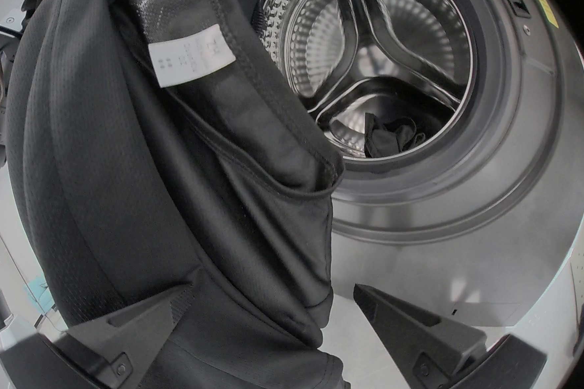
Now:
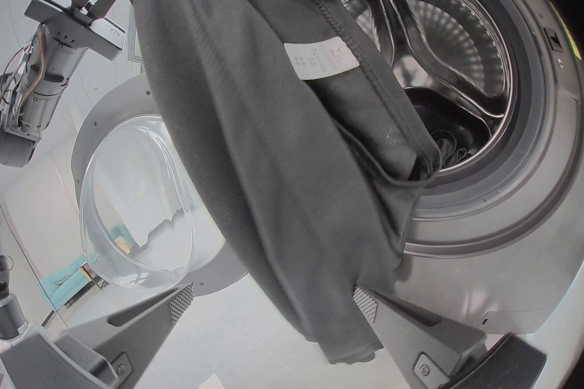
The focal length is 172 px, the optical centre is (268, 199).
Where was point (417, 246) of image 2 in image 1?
[371, 232]
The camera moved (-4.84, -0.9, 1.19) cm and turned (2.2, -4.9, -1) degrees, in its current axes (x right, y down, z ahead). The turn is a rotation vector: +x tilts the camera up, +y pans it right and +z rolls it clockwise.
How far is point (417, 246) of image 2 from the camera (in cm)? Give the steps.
In image 1: (371, 232)
Lens distortion: too large to triangulate
Depth ≈ 19.2 cm
